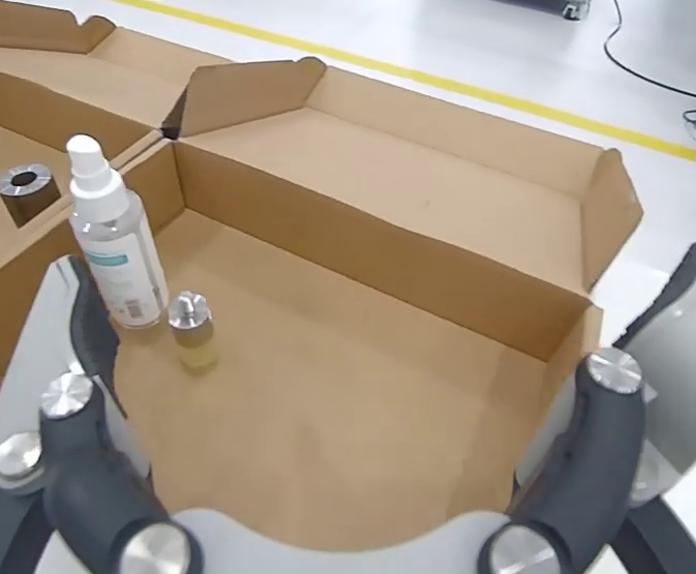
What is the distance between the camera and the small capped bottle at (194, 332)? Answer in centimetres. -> 30.7 cm
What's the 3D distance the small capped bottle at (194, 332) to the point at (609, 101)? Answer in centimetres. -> 211.3 cm
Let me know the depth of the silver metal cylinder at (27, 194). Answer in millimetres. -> 351 mm
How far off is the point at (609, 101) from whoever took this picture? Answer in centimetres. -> 189.5 cm
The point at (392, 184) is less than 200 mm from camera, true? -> no
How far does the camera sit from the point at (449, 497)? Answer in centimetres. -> 29.3 cm
